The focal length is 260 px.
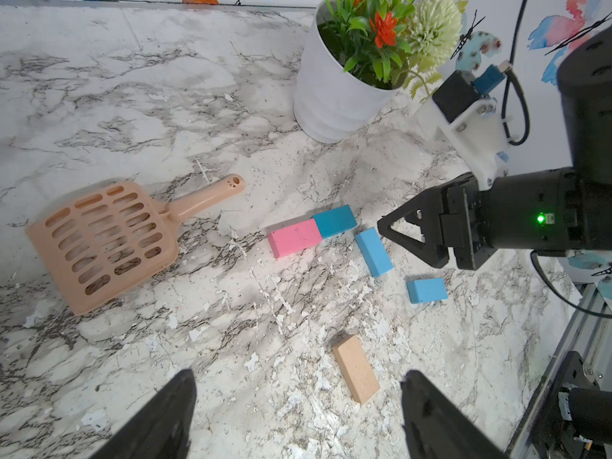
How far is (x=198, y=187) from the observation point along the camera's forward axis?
0.947 feet

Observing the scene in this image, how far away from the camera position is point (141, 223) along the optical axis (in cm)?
23.0

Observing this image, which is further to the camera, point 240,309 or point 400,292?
point 400,292

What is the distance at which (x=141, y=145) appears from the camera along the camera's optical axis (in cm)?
27.8

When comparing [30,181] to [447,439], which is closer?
[447,439]

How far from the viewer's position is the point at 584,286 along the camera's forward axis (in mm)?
590

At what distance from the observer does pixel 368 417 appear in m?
0.283

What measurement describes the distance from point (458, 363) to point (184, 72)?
51.6cm

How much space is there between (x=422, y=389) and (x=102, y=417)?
248 millimetres

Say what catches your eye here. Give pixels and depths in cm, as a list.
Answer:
- pot [331,100]: 30.7 cm
- scoop [106,242]: 21.6 cm
- table [85,100]: 26.9 cm
- tan block [355,368]: 27.9 cm

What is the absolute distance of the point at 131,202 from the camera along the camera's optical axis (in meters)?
0.233

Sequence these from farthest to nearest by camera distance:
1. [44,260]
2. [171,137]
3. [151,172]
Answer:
1. [171,137]
2. [151,172]
3. [44,260]

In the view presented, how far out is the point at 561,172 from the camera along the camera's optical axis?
0.175 metres

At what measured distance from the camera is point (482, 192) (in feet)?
0.709

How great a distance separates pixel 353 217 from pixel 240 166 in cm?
15.9

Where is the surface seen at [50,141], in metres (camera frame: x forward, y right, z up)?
(0.244, -0.250, 0.080)

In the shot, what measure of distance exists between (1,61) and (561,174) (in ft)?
1.611

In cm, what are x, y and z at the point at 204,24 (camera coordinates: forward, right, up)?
(37.1, -14.7, 27.7)
